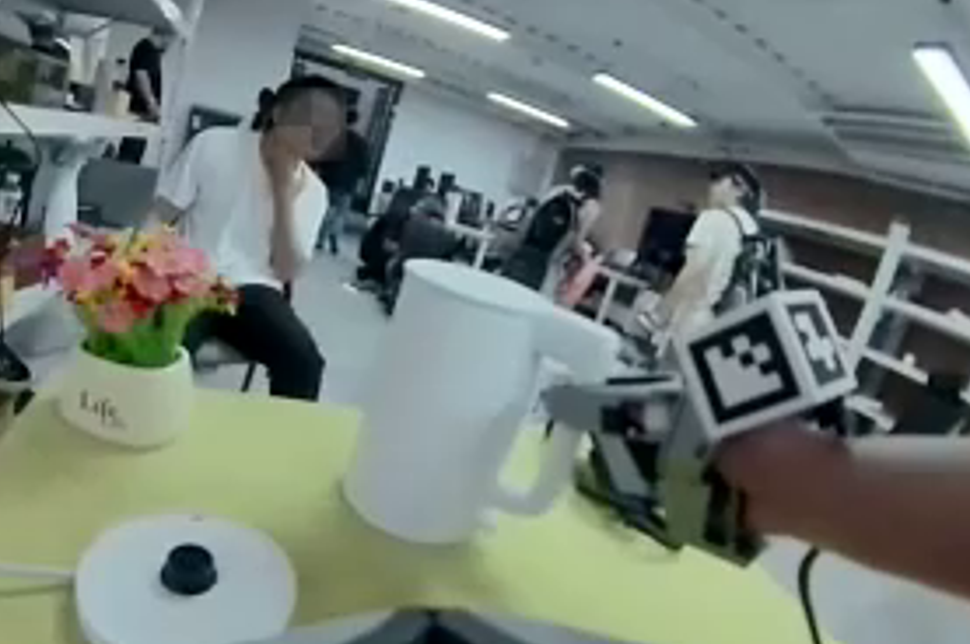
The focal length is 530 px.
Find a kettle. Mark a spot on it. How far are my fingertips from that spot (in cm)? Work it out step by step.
Where the fingertips would meet: at (445, 595), depth ≈ 11.0 cm
Kettle: at (474, 344), depth ≈ 40.1 cm
Forward = object depth - fingertip depth = 40.1 - 11.0 = 29.1 cm
Right of the fingertips ≈ 4.2 cm
Down from the fingertips ≈ -5.9 cm
Total distance = √(forward² + right² + down²) = √(29.1² + 4.2² + (-5.9)²) = 30.0 cm
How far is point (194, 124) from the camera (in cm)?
497.9
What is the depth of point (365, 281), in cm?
481.6
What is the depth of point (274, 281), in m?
1.635
